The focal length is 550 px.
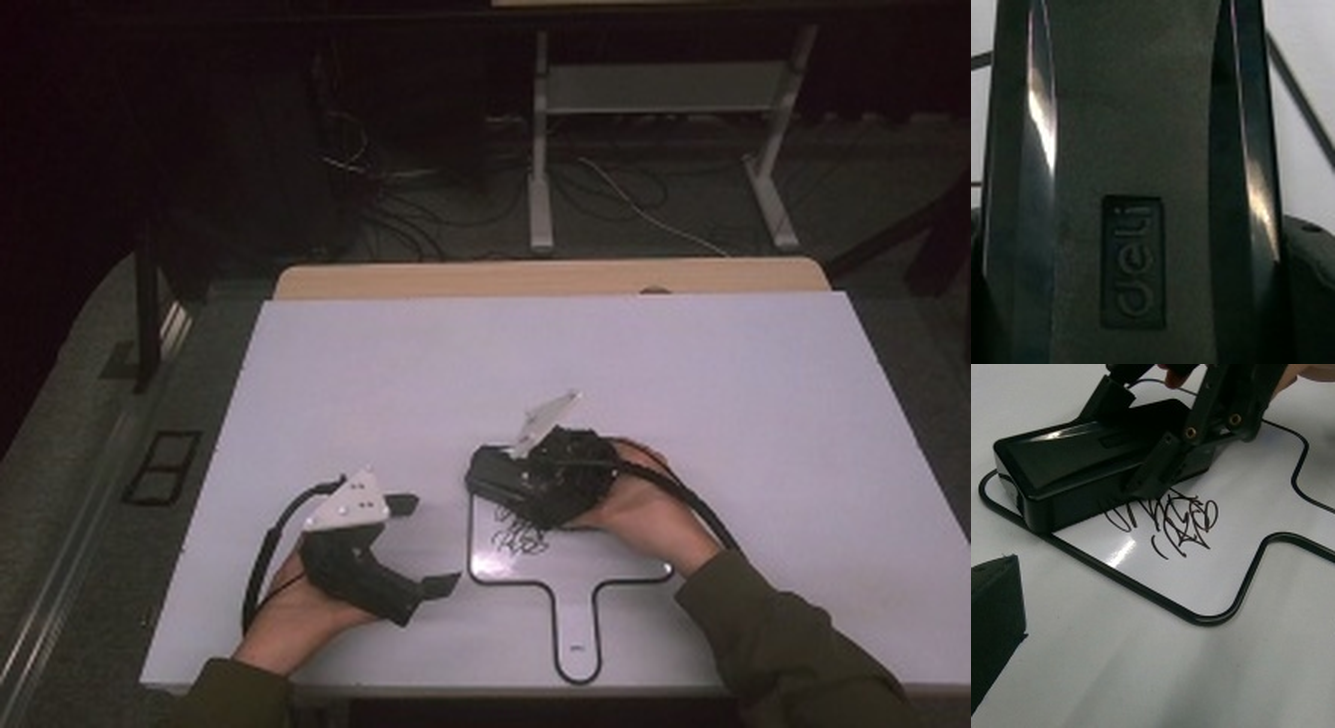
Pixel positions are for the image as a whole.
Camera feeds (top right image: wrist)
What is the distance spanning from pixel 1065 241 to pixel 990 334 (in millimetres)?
17

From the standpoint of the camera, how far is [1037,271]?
0.246 feet

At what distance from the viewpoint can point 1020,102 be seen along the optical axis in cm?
8.1

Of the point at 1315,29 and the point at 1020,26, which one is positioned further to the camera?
the point at 1315,29

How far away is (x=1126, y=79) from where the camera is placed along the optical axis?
84mm

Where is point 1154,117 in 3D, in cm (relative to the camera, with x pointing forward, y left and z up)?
(8.4, 0.0, 1.0)

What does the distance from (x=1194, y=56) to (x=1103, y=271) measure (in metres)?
0.036

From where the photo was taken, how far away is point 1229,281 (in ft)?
0.261

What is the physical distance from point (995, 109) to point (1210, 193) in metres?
0.034

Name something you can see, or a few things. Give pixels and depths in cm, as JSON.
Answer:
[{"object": "black eraser", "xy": [1123, 158], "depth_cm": 8.1}]

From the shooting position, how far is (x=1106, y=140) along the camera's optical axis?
8.1 cm

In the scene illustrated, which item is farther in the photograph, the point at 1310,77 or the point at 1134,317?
the point at 1310,77

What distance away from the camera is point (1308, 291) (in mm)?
77

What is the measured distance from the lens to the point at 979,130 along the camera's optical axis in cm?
12.0

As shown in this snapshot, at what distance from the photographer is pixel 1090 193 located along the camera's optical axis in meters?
0.079

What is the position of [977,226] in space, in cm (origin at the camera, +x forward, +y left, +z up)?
(8.3, 2.7, -0.7)
